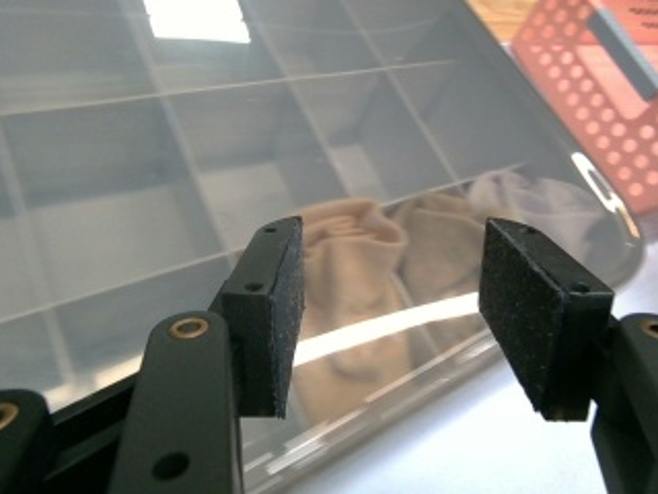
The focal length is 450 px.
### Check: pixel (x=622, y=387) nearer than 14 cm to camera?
yes

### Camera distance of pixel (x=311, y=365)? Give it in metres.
0.17 m

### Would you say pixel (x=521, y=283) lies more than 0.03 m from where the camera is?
yes

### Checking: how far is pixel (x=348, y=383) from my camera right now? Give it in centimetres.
17 cm

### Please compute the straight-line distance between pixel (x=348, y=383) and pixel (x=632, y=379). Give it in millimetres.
121 mm

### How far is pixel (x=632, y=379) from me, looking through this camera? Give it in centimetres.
6 cm

